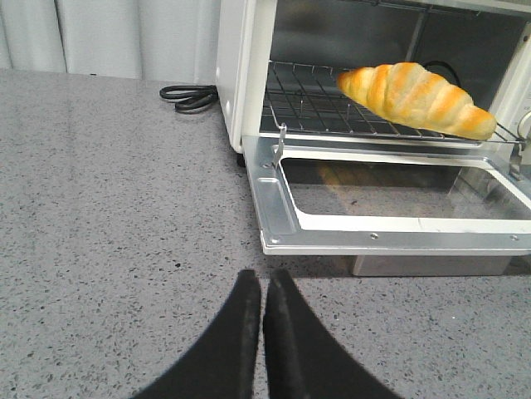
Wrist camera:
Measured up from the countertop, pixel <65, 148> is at 0 centimeters.
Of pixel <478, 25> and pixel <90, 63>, pixel <90, 63> is lower.
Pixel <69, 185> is 0 centimeters above the countertop.
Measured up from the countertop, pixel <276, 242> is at 4 centimeters.
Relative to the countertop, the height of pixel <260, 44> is 13 centimeters.
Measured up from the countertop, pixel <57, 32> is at 6 centimeters.
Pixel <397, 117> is 8 centimeters above the countertop.
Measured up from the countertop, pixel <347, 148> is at 4 centimeters.
